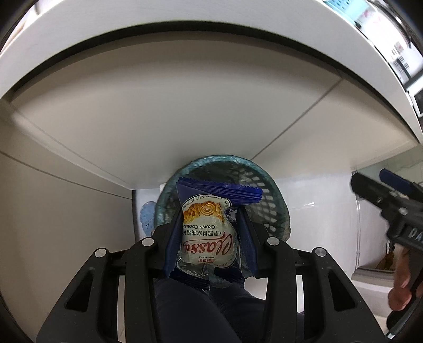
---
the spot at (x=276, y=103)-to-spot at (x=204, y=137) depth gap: 3.2 inches
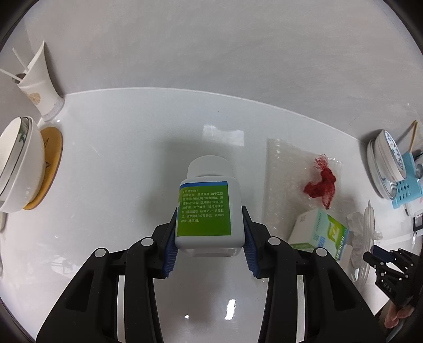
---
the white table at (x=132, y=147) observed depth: 8.8 inches
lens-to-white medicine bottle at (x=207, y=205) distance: 3.6 inches
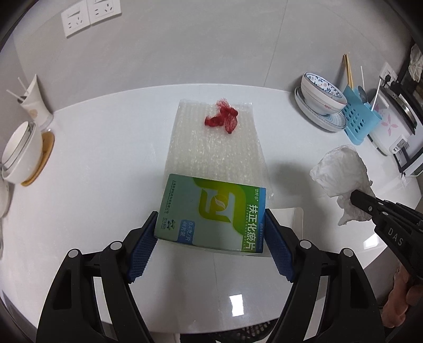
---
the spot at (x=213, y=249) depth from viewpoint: 3.8 inches
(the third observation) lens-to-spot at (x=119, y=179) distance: 10.1 inches
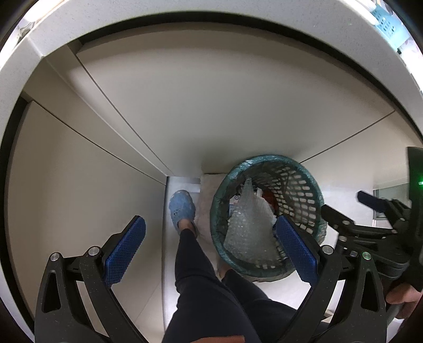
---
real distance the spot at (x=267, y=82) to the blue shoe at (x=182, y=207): 27.1 inches
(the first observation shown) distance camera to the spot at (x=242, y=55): 4.1 inches
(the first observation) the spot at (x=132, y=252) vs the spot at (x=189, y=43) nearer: the spot at (x=132, y=252)
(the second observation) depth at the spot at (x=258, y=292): 6.5 inches
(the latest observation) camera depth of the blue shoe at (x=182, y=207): 29.5 inches
